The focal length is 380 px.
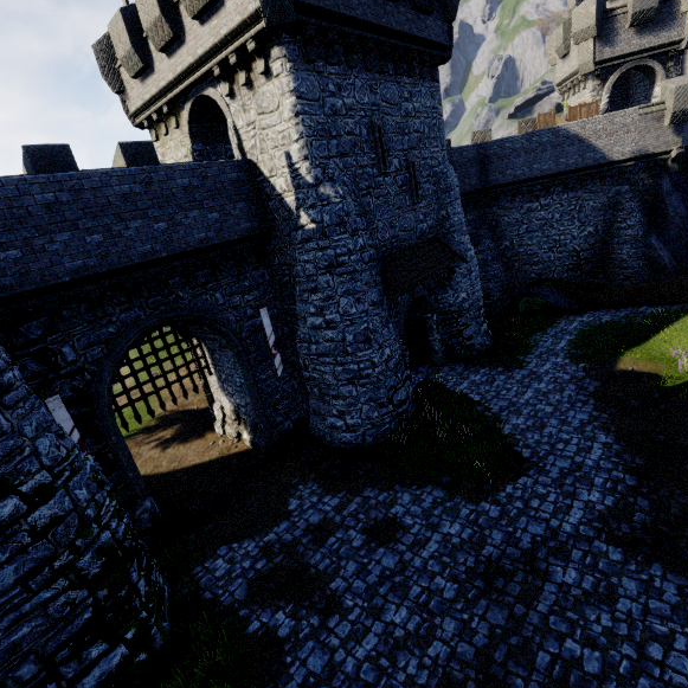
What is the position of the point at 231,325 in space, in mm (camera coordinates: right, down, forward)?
(-4238, -720, 14223)

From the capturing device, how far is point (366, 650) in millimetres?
8138

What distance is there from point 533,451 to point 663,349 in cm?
897

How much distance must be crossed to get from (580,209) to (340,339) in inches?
781

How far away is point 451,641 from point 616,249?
24.6 metres

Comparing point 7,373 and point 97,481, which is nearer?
point 7,373

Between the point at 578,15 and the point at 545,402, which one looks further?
the point at 578,15

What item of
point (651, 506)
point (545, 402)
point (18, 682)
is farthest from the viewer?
point (545, 402)

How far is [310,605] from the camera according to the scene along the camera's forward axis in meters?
9.29

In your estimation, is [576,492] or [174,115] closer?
[576,492]

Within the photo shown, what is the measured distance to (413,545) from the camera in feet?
33.7

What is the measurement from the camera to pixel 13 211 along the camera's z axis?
8.97m

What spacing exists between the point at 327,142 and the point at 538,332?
1562cm

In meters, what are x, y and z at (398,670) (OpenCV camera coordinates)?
(1.08, 6.50, 7.64)

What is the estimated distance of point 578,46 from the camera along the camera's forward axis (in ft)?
79.4

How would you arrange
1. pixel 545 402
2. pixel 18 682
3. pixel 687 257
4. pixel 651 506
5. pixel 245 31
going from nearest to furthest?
pixel 18 682 → pixel 651 506 → pixel 245 31 → pixel 545 402 → pixel 687 257

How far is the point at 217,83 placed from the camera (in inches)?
523

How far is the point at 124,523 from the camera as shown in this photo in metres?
9.10

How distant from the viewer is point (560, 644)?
734 centimetres

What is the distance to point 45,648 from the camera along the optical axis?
24.0 feet

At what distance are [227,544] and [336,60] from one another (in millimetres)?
15759

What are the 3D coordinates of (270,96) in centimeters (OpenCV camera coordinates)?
(-236, -794, 1202)

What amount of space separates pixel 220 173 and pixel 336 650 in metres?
13.8
